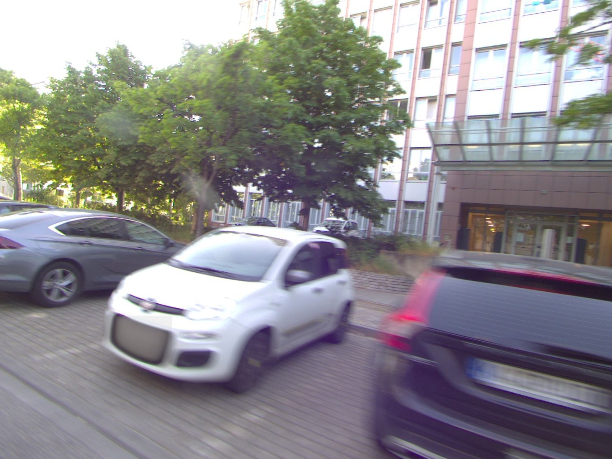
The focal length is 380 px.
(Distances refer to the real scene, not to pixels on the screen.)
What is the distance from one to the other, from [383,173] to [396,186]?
5.37ft

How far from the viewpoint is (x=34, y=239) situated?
17.0 ft

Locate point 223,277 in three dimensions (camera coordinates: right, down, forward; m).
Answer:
(-0.83, 0.46, 3.73)

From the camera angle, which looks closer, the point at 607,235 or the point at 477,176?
the point at 477,176

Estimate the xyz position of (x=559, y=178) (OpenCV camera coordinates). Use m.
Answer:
(11.21, -2.16, 17.41)

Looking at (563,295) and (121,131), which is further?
(121,131)

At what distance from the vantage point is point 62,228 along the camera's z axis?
5.58 m

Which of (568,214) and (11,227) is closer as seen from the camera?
(11,227)

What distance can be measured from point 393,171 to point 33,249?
2456 cm

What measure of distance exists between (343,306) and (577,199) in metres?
16.4

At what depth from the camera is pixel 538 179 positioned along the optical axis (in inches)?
700

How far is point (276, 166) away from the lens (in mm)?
14323

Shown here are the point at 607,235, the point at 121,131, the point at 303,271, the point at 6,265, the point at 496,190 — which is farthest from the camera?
the point at 607,235

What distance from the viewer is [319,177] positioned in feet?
43.2

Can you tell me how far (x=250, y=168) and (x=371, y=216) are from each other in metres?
5.81

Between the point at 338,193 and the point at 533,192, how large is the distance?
10472 mm

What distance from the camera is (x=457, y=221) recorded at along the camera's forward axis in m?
19.2

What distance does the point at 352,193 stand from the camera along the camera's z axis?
43.1 feet

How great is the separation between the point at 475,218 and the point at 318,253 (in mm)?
23910

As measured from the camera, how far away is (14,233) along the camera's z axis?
5.01 metres

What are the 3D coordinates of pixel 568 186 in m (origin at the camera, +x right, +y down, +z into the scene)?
(11.50, -1.82, 17.20)

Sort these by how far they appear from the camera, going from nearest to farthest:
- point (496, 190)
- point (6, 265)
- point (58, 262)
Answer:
point (6, 265) → point (58, 262) → point (496, 190)

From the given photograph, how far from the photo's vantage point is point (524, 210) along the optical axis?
68.1 feet
